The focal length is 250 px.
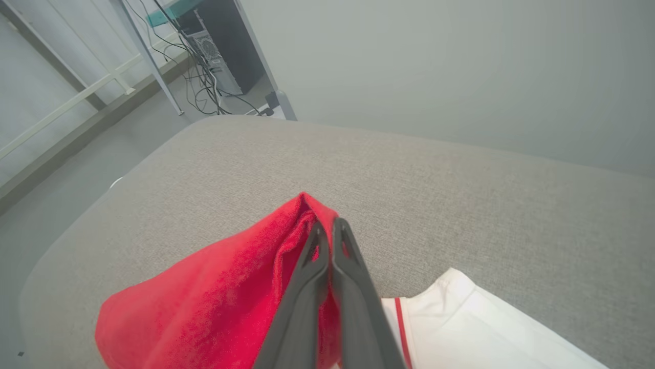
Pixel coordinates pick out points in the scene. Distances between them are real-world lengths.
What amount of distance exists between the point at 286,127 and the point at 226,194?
0.15 meters

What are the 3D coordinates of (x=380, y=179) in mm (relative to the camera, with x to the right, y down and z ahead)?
(63, -5, 285)

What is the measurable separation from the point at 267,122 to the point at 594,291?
1.483ft

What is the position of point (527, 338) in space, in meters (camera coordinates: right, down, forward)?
(0.131, 0.100, 0.156)

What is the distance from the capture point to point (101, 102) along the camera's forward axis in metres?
1.31

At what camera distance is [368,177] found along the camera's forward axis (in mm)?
293

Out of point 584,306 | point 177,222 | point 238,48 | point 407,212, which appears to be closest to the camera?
point 584,306

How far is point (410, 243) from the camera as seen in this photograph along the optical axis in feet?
0.73

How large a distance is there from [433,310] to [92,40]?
179.5 cm

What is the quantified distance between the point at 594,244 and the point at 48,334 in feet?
1.98

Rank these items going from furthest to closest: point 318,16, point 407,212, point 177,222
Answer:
1. point 318,16
2. point 177,222
3. point 407,212

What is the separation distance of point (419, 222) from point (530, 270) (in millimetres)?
89

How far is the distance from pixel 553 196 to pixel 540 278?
0.09m

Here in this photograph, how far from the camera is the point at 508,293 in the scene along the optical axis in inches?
7.03

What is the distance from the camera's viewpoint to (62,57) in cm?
114.1

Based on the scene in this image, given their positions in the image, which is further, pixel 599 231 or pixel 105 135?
pixel 105 135

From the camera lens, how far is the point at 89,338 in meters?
0.28

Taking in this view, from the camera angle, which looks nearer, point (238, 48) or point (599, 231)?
point (599, 231)

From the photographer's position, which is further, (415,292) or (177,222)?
(177,222)

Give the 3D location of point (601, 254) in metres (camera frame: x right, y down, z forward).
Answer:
(0.211, 0.054, 0.180)

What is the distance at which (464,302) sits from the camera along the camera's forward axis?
17.7 centimetres

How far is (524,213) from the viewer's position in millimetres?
215

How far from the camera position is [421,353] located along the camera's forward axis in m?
0.17
